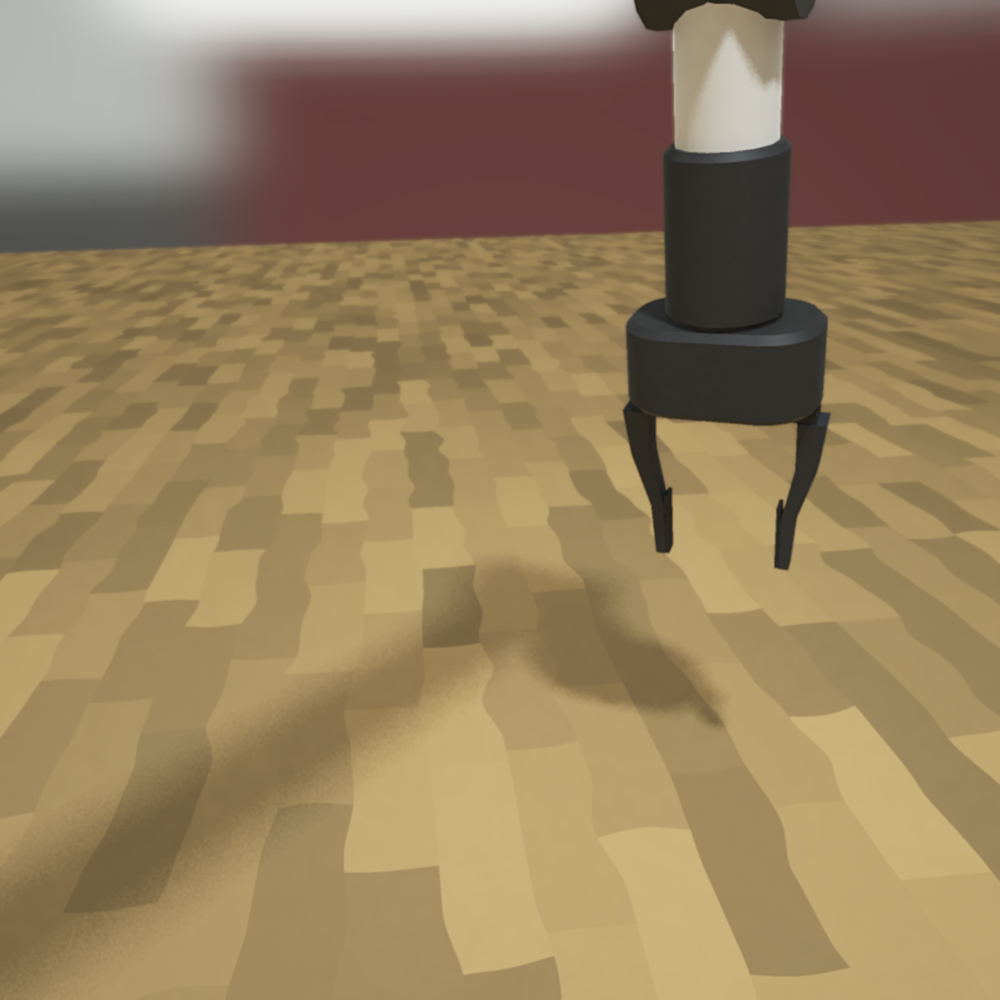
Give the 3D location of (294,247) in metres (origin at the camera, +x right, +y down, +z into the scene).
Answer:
(-0.858, -1.054, 4.018)

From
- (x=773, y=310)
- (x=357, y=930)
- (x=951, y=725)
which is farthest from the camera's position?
(x=951, y=725)

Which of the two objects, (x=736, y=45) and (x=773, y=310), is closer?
(x=736, y=45)

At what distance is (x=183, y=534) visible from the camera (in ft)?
3.065

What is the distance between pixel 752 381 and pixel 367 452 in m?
0.818

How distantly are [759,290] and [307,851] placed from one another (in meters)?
0.356

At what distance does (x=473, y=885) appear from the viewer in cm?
47.5

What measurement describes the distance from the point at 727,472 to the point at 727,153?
73.0cm

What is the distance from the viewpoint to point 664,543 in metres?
0.497

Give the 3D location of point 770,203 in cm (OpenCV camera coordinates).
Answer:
(10.8, -11.8, 38.3)

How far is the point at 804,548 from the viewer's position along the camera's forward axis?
866 mm

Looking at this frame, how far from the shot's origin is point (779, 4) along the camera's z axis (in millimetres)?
344

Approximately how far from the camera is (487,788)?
54.8cm

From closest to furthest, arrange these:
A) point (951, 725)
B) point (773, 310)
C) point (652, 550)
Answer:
point (773, 310) → point (951, 725) → point (652, 550)

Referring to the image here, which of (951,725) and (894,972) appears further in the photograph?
(951,725)

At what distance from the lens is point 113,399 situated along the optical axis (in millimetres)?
1480

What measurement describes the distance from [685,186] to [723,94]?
3.6cm

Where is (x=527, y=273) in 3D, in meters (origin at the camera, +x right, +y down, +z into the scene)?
(0.084, -0.692, 2.939)

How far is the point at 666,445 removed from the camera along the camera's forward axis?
118.1 centimetres

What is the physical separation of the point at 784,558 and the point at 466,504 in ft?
1.814

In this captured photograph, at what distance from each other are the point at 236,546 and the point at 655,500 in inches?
20.87

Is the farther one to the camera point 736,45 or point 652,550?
point 652,550

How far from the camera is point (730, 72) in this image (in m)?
0.361
